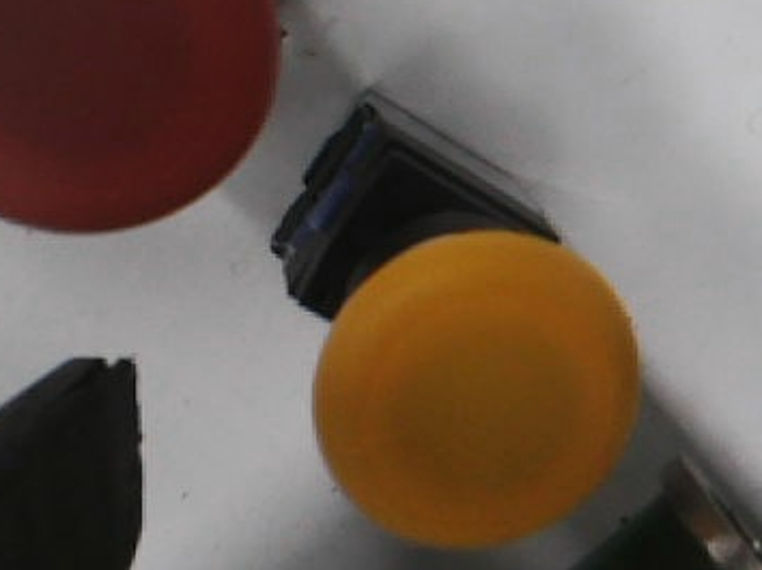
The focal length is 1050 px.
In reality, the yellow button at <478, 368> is 37 mm wide.
